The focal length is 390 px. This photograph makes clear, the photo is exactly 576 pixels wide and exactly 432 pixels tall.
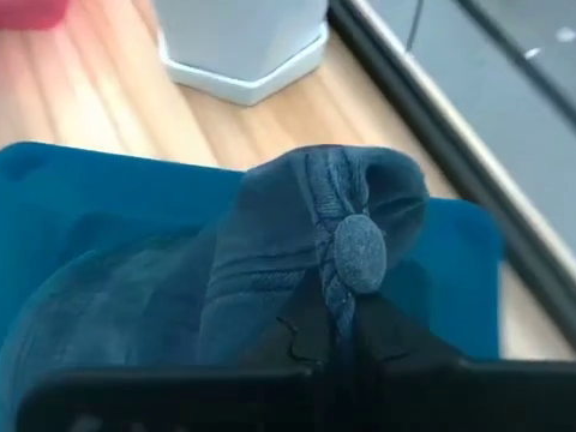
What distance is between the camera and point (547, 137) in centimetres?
128.6

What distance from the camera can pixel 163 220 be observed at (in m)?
0.25

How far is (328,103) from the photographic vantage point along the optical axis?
290 millimetres

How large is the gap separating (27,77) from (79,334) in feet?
0.78

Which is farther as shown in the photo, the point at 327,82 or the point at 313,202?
the point at 327,82

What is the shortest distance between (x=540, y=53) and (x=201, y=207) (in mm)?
1667

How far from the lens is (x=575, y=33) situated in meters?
1.46

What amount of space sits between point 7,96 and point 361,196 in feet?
1.03

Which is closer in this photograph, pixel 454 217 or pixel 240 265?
pixel 240 265

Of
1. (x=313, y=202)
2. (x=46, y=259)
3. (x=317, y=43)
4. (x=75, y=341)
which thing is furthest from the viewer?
(x=317, y=43)

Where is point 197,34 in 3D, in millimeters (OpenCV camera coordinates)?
(-54, -109, 233)

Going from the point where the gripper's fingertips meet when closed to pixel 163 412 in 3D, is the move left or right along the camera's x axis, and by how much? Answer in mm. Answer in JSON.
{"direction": "left", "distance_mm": 23}

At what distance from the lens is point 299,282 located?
0.10 metres

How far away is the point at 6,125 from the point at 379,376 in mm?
327

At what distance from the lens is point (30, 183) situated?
213mm

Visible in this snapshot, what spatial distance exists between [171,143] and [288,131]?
3.32 inches

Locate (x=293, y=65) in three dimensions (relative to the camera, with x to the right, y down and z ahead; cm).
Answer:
(0.4, -10.6, 27.5)

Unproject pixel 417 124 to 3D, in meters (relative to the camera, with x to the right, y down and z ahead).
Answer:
(0.090, -0.064, 0.270)

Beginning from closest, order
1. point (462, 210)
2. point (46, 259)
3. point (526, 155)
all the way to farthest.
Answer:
point (462, 210) → point (46, 259) → point (526, 155)

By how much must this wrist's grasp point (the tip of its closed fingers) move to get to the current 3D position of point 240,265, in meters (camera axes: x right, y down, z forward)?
(-0.025, -0.005, 0.004)

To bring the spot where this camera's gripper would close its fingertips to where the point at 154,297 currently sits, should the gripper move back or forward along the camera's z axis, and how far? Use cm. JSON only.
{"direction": "forward", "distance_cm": 5.3}

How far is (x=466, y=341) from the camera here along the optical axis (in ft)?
0.59

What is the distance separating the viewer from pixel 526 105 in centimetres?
133.6

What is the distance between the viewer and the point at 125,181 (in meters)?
0.22

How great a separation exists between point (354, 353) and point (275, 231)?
42mm

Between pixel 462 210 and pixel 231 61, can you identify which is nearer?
pixel 462 210

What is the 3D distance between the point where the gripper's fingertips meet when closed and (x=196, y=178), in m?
0.12
